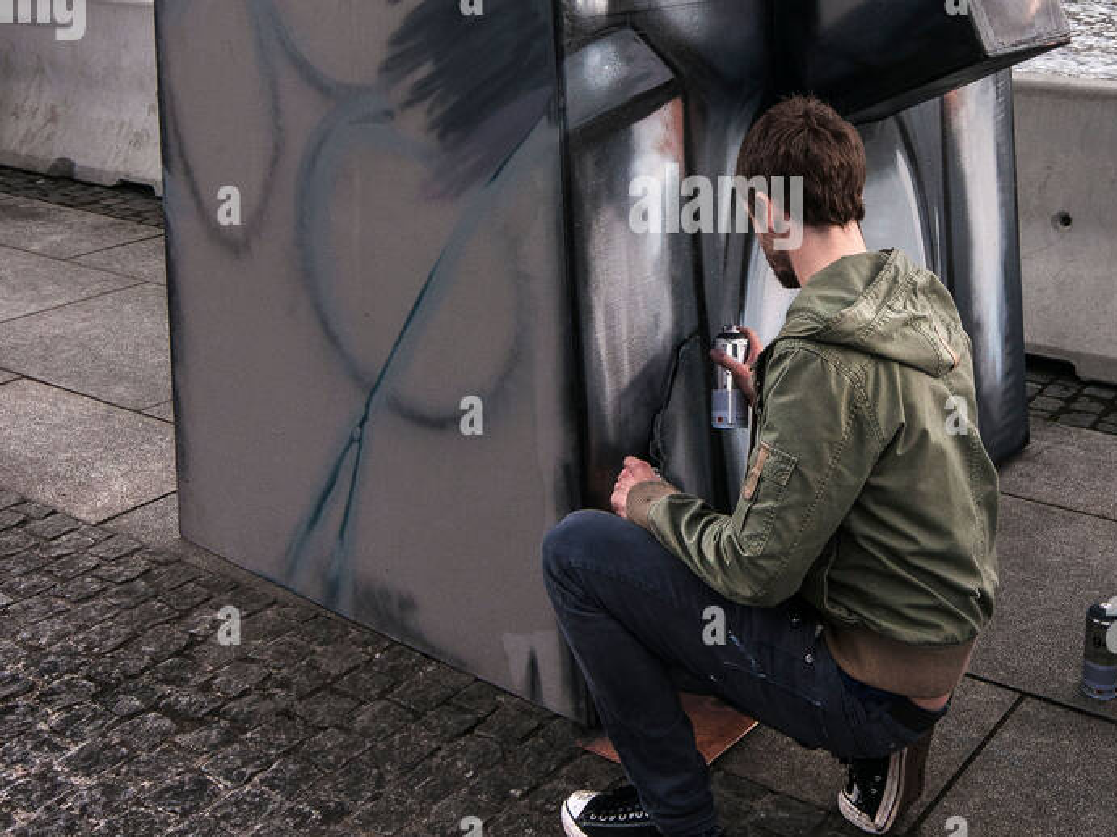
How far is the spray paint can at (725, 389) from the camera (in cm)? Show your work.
Opposite edges: (729, 326), (729, 431)
Physical size ≈ 22.6 cm
Size in the image = 431 − 326 = 105 px
Focal length ≈ 1430 px
Distance from the camera = focal length × physical size / size in the image = 1430 × 22.6 / 105 = 307.8 cm
